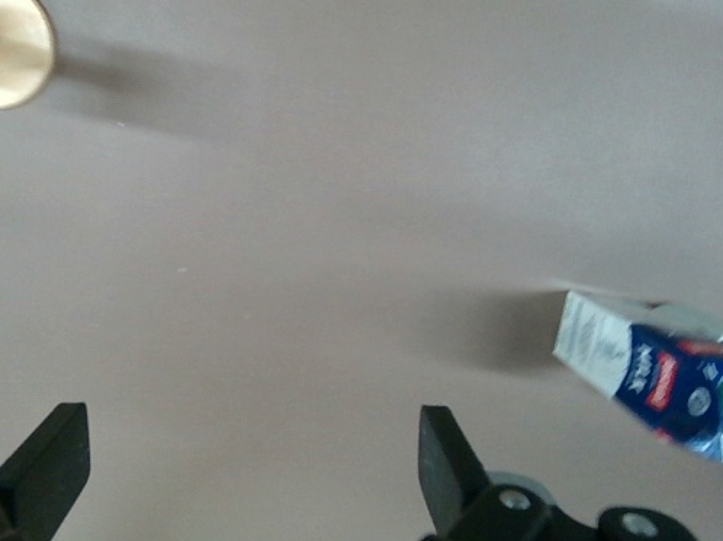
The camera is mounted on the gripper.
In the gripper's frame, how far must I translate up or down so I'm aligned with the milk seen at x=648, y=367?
down 7.7 cm
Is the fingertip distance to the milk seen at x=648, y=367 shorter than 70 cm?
yes
